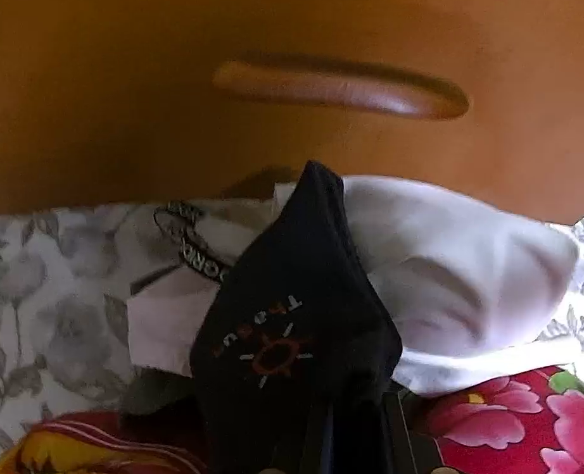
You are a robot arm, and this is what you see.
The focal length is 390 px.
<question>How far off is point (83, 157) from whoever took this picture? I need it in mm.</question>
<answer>151 mm</answer>
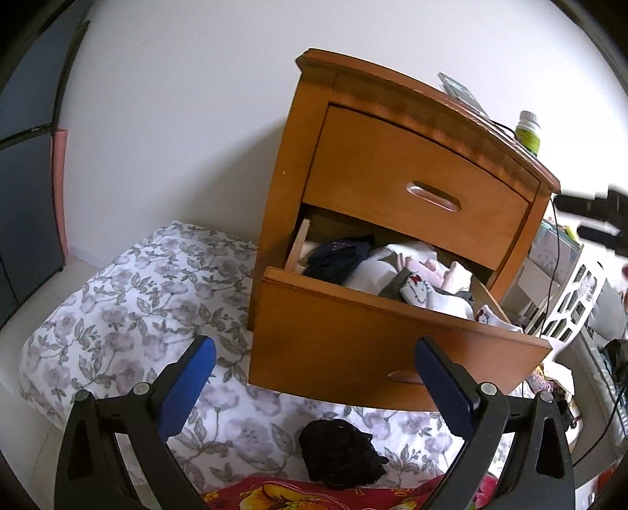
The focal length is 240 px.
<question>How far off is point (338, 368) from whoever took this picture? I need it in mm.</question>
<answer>212 mm</answer>
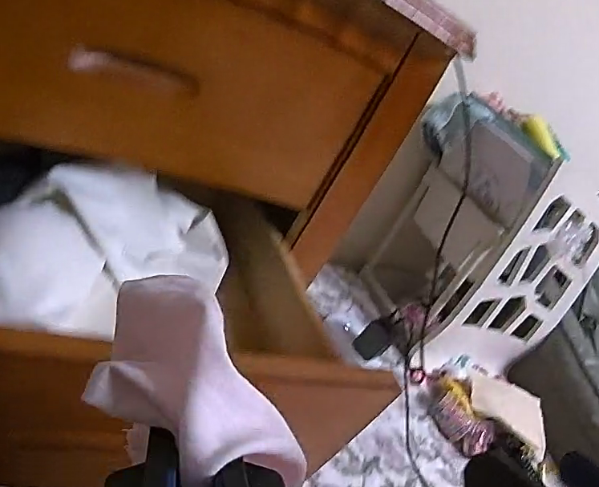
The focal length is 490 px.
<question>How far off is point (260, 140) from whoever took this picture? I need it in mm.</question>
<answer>400 mm</answer>
